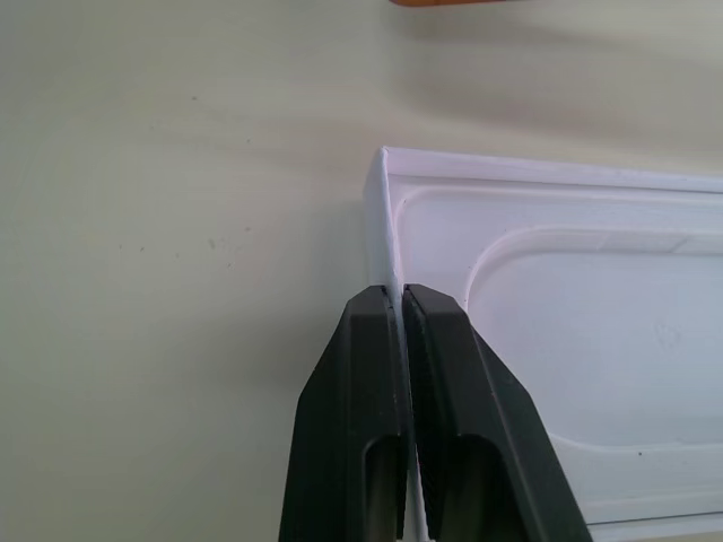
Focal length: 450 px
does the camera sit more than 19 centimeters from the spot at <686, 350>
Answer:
No
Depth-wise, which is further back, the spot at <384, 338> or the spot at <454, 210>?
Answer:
The spot at <454, 210>
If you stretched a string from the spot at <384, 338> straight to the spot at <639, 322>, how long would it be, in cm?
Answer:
8.2 centimeters
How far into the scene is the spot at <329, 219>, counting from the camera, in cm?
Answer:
13.0 centimeters
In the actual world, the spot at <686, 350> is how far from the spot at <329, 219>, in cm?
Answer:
10.1 centimeters
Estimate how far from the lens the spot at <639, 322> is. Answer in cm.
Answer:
11.4 centimeters
